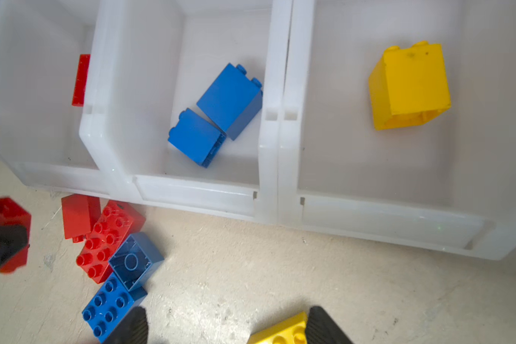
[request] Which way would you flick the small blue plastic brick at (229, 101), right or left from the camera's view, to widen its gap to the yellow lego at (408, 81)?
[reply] left
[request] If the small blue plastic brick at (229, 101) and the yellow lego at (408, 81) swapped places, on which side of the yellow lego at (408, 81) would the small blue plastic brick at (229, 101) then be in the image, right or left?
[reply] right
